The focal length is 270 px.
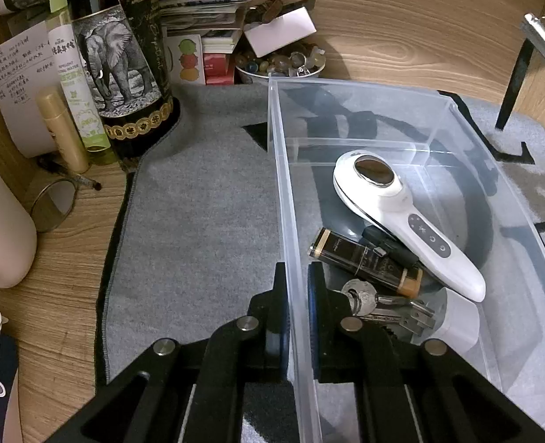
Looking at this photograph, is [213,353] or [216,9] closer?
[213,353]

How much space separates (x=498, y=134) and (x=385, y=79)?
202 mm

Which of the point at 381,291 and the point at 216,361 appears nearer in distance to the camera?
the point at 216,361

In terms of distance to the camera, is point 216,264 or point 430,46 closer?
point 216,264

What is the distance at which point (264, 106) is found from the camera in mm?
255

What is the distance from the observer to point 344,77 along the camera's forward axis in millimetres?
353

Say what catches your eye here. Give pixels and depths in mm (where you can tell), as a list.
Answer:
- counter [58,270]
- clear plastic bin [491,166]
- dark gold-capped tube [365,262]: 167 mm
- grey mat [195,217]: 201 mm

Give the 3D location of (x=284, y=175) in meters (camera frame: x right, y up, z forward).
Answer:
(0.005, 0.021, 0.126)

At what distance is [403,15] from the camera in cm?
26.4

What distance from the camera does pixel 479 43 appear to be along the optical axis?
0.28 metres

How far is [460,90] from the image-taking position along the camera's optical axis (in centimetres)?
35.9

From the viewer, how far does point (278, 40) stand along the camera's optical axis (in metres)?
0.24

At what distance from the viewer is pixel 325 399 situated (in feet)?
0.43

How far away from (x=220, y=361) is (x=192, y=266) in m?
0.12

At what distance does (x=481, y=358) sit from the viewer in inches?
5.38

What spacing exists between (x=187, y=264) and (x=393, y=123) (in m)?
0.20

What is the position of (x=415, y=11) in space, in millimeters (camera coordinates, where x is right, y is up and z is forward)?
(196, 295, 256)

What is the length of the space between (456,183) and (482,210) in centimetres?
4.4
